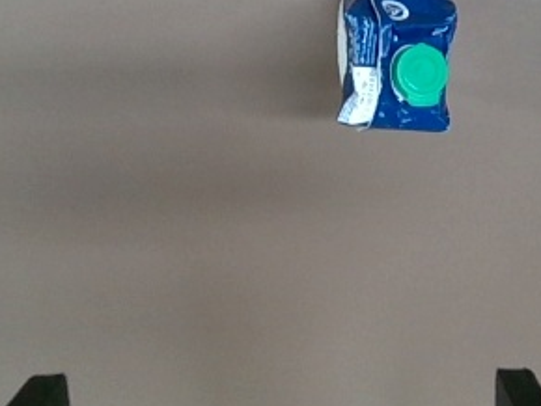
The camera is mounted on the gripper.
What distance is the point at (127, 209) from the camera at (meters)? Round it. Reply in plain English. -> About 0.66 m from the camera.
depth from camera for the point at (124, 254)
I need it in meters. Round it. Reply in plain English. -> It's about 0.68 m away.
Which is farther from the spot the photo was taken from, the point at (68, 151) or the point at (387, 81)? Reply in plain English. -> The point at (68, 151) is farther.
In this picture, how far from the camera is the point at (540, 360) (meters)? Round it. Reply in plain English. -> It's roughly 0.67 m from the lens.
Which one is more distant from the lens: the point at (180, 378) or the point at (288, 49)? Reply in plain English. -> It would be the point at (180, 378).
what's the real distance the point at (68, 151) to the point at (127, 209)
I need it in meters. Round it. Reply in plain English. -> 0.07 m
